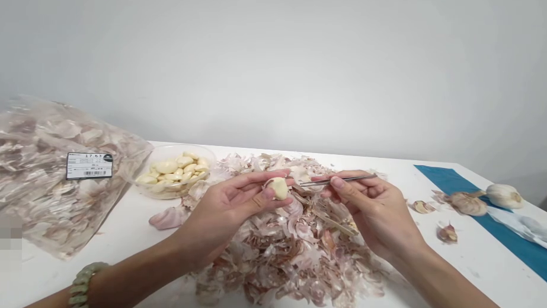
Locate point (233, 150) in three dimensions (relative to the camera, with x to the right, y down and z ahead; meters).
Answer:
(-0.100, -0.015, 0.465)

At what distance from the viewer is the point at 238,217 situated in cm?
18.0

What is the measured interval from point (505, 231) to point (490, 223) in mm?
19

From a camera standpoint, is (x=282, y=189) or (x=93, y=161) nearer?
(x=282, y=189)

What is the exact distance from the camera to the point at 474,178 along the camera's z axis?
534 millimetres

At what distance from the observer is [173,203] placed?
0.305 meters

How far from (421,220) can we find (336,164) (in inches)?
7.79

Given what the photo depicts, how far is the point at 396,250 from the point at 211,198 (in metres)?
0.185

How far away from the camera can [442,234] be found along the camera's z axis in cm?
32.4

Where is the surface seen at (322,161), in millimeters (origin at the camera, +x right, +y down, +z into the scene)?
(126, 22, 489)

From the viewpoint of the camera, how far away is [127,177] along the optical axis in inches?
11.61

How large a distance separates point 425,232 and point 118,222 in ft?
1.520

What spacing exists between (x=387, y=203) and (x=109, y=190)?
1.144 feet

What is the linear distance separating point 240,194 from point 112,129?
27.5 centimetres

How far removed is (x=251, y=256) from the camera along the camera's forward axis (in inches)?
8.94

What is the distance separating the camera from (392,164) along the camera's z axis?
1.707 ft

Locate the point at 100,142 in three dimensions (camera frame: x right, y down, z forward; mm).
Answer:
(-256, -24, 271)

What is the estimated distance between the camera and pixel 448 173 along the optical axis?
1.732ft

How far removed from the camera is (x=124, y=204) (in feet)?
0.986
